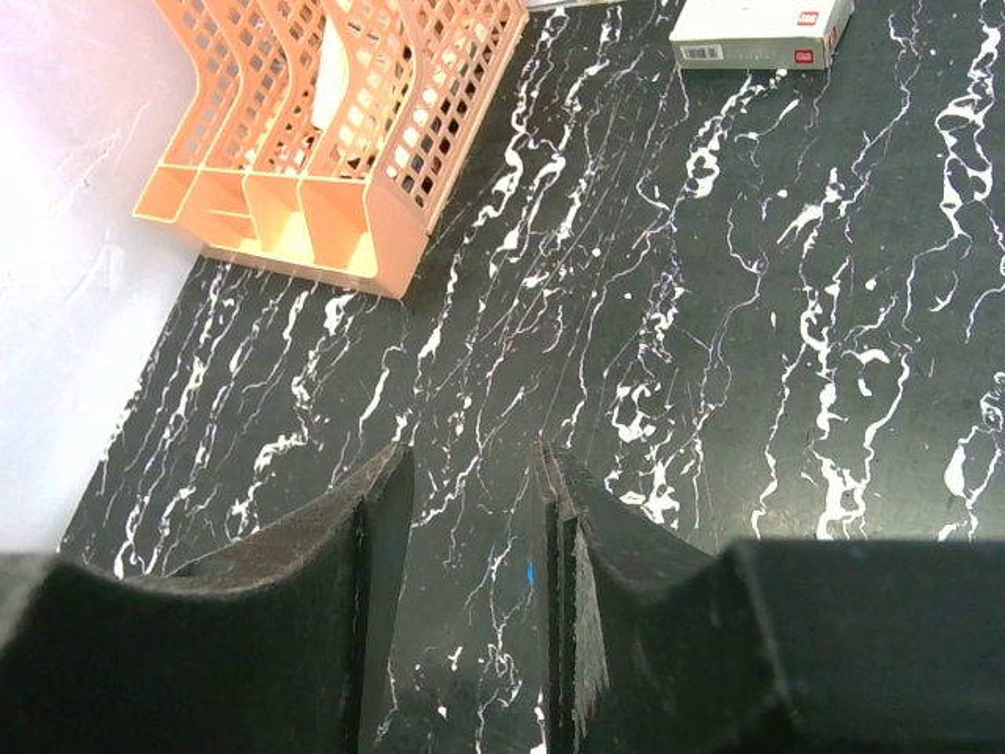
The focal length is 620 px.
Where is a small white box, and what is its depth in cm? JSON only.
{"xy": [716, 32], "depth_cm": 45.7}
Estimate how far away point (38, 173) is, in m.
0.608
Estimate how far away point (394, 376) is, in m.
0.528
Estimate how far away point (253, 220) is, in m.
0.591
